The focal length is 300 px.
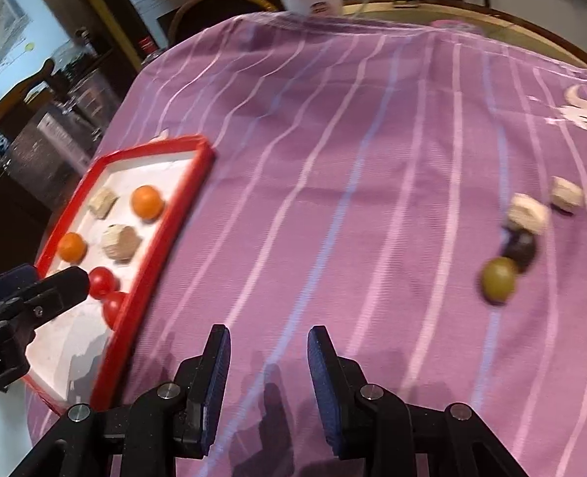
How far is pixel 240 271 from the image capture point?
220mm

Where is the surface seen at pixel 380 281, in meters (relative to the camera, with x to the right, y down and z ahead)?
(0.056, 0.027, 0.189)

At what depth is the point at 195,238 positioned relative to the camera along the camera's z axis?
249mm

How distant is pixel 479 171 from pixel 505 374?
0.159 m

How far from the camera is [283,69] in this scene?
38.8 centimetres

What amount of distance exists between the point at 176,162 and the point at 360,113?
211 mm

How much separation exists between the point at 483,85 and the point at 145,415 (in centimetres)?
41.6

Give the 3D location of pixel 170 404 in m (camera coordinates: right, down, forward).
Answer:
(-0.030, 0.042, 0.064)

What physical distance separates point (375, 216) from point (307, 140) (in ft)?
0.367

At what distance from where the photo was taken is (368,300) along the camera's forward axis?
18.4cm

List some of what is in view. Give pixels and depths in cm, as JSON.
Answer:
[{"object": "green round fruit", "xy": [498, 278], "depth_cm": 14.9}, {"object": "dark fruit", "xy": [522, 248], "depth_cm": 16.6}]

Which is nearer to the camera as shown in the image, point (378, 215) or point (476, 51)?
point (378, 215)

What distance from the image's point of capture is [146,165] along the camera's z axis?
13.29 inches

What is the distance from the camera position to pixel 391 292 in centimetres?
18.3

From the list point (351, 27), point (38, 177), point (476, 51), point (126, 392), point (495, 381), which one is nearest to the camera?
point (495, 381)

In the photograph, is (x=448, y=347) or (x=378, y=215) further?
(x=378, y=215)

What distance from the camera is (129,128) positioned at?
41.1cm

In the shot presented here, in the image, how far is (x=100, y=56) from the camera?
123.6 cm
